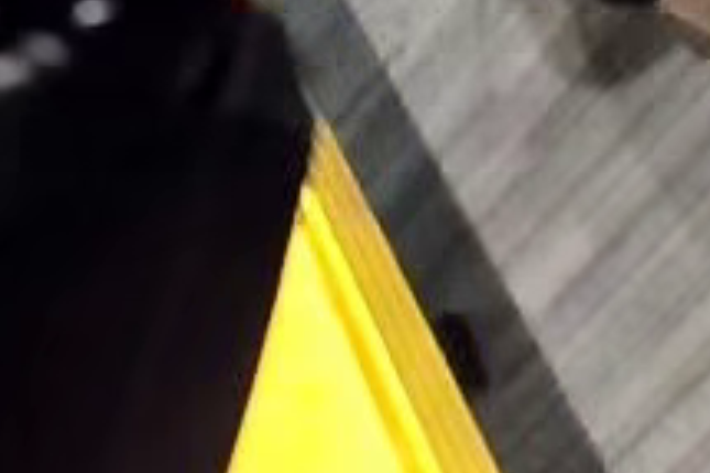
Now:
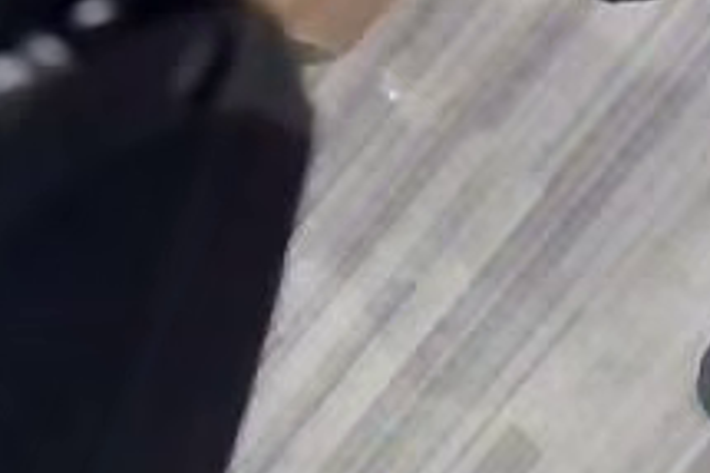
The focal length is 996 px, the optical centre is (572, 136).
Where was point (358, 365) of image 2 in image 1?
out of view
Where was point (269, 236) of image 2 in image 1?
on the gripper
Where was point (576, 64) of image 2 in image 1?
out of view
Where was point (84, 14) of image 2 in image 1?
on the gripper
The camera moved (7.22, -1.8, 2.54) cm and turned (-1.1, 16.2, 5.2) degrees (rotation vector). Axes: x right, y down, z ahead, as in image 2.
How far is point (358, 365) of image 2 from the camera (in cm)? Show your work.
In image 1: out of view, so can't triangulate
Estimated depth ≈ 67.6 cm
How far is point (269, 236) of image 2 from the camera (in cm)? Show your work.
In image 1: it moves with the camera, so can't triangulate
Estimated depth ≈ 5.9 cm
